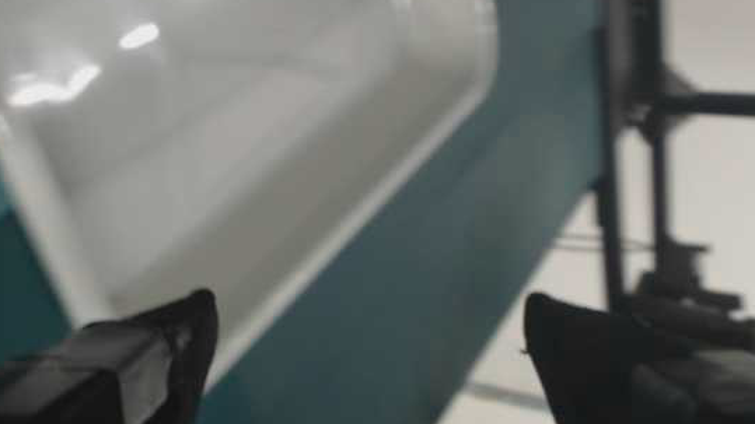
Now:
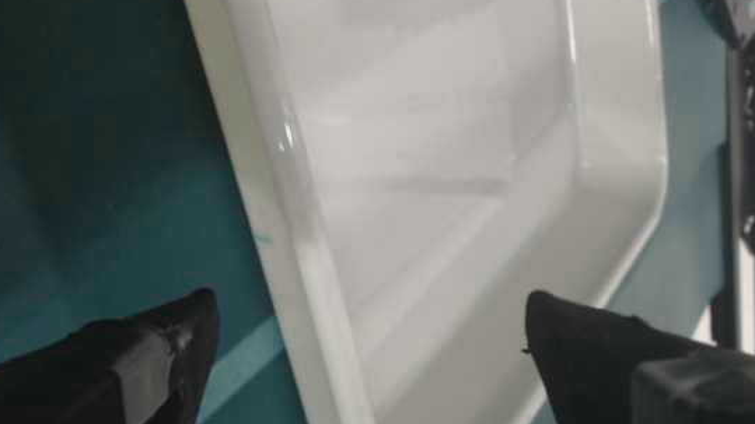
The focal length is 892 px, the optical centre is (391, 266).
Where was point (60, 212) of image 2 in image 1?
out of view
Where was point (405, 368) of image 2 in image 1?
[176, 233]
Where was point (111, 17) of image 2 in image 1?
out of view
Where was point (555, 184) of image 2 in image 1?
[370, 56]
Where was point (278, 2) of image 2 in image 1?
out of view
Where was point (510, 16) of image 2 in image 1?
out of view
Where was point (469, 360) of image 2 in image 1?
[253, 227]
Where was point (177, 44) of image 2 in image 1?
out of view
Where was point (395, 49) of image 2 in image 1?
out of view
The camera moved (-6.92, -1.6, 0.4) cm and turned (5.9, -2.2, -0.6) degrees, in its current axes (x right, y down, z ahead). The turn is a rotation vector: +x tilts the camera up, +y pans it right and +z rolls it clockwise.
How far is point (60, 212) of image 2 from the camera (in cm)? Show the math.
Same point in image 1: out of view, so can't triangulate
Depth ~ 18.8 cm
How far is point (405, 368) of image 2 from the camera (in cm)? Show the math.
Same point in image 1: (176, 233)
Lens distortion: small
Corrected for the turn = (176, 233) rotated by (-5.9, 2.2, 0.6) degrees = (212, 323)
Parallax in x = 212 - 405 = -193 px
Pixels from centre = 212 - 391 = -179 px
Depth = (focal length * move right - pixels from centre * move ahead) / parallax = (892 * (-6.92) - (-179) * 0.4) / (-193) = (-6172.64 - (-71.6)) / (-193) = -6101.04 / (-193) = 31.6 cm
